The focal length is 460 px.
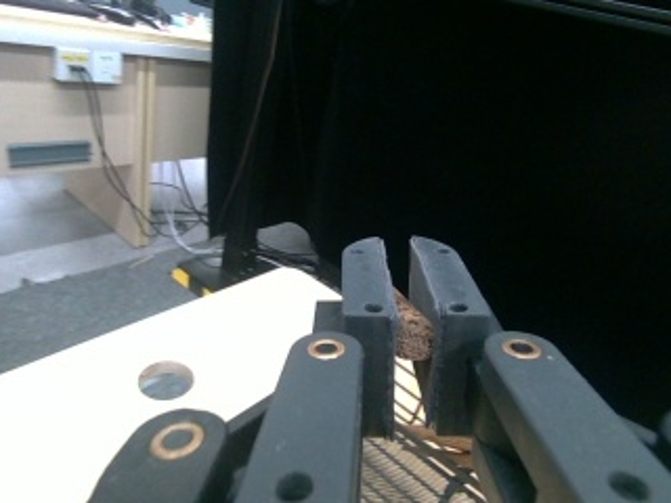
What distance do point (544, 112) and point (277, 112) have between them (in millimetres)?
792

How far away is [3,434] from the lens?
0.338m

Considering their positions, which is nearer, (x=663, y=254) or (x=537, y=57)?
(x=663, y=254)

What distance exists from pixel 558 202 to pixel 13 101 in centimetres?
138.5

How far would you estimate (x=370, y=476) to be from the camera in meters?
0.367

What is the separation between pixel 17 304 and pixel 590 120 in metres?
1.535

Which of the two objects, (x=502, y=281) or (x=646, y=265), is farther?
(x=502, y=281)

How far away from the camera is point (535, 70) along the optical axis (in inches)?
40.09

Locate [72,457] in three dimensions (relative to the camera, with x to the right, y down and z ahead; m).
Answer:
(-0.191, 0.150, 0.334)

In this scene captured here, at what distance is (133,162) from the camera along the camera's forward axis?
151.9 cm

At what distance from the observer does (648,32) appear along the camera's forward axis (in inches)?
34.06

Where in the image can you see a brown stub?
[412, 327]

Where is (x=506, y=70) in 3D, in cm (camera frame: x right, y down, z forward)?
(40.5, -43.0, 106.2)

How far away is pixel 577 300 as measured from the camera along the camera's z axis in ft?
3.434

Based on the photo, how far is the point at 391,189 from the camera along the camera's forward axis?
1362 millimetres

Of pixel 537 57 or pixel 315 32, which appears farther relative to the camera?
pixel 315 32

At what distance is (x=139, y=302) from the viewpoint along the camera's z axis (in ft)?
4.638

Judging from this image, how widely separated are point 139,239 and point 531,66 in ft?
4.522
